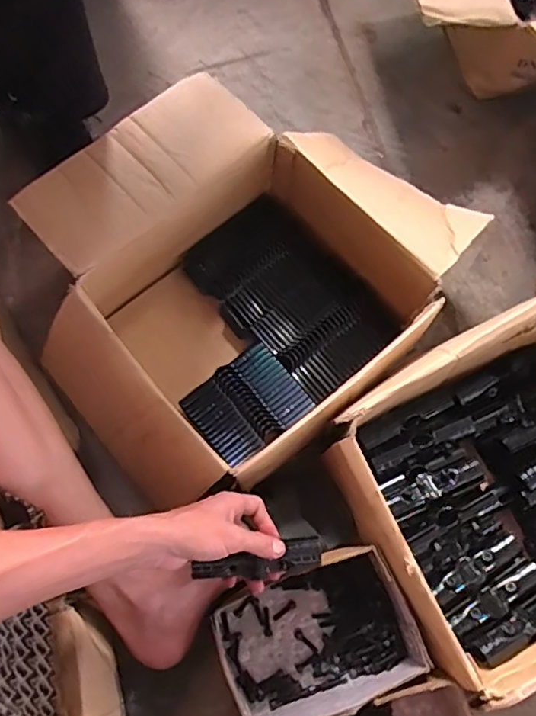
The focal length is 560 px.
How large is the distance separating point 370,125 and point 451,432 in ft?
1.620

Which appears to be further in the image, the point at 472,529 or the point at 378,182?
the point at 378,182

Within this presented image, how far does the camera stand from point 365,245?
696 millimetres

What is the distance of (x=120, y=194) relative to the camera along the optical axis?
25.34 inches

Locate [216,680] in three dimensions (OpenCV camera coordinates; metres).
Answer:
(-0.059, 0.369, 0.627)

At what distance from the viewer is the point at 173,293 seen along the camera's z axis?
2.489 ft

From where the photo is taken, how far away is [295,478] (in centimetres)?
66.3

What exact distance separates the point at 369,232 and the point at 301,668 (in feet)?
1.684

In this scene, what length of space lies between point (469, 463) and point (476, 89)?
57.4 centimetres

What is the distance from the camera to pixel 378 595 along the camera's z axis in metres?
0.641

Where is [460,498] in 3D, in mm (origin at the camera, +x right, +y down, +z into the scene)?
(216, 158, 637)

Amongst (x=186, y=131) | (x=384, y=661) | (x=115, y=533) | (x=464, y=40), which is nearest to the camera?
(x=115, y=533)

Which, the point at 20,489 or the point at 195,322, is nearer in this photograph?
the point at 20,489

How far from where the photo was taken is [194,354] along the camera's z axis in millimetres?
759

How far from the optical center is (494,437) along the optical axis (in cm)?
69.3

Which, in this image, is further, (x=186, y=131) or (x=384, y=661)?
(x=186, y=131)

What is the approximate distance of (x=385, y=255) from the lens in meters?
0.683

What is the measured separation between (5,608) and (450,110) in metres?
0.875

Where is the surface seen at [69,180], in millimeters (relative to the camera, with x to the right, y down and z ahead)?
(-228, -203, 642)

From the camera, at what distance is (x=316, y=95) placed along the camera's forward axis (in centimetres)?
90.3

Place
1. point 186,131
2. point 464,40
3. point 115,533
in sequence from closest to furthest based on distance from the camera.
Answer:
1. point 115,533
2. point 186,131
3. point 464,40

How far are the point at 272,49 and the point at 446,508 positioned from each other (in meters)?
0.751

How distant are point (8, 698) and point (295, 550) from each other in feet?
0.925
